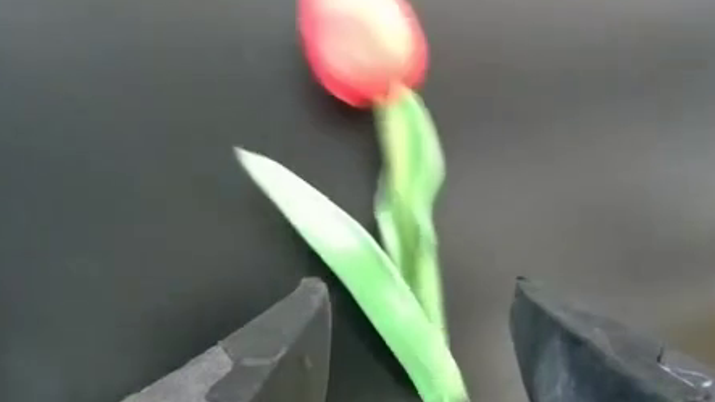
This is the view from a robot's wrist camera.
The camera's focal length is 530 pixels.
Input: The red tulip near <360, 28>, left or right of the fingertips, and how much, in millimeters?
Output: 16 mm to the left
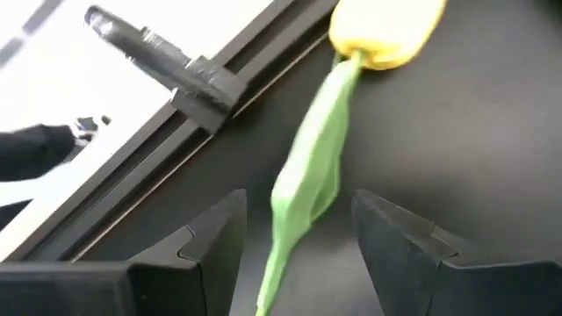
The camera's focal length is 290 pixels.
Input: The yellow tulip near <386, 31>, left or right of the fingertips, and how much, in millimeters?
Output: 29 mm to the right
